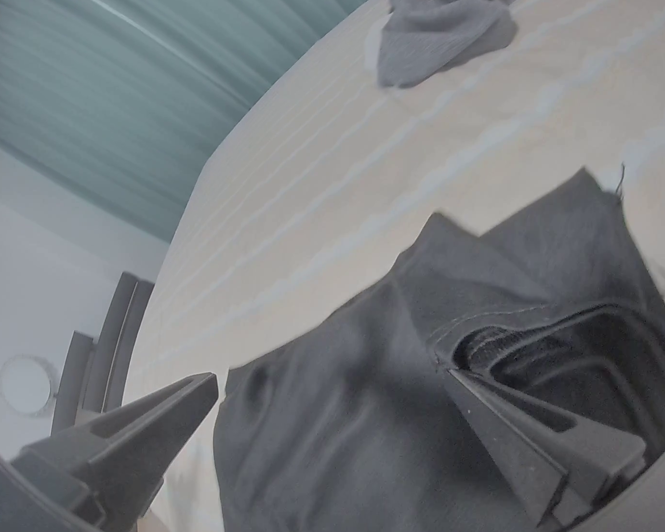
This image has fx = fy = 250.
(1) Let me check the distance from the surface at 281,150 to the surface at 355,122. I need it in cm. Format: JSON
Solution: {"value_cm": 19}
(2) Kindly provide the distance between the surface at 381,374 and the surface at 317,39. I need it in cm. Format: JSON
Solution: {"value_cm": 156}
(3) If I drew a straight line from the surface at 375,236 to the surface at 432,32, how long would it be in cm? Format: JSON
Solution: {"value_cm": 22}
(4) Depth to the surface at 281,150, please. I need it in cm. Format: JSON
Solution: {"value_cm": 41}
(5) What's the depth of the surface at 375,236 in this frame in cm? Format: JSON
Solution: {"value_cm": 19}
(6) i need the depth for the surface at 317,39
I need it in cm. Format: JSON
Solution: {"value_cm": 103}
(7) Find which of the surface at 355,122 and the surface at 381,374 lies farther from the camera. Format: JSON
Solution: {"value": "surface at 355,122"}
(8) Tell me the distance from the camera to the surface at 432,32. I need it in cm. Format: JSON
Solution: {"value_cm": 18}
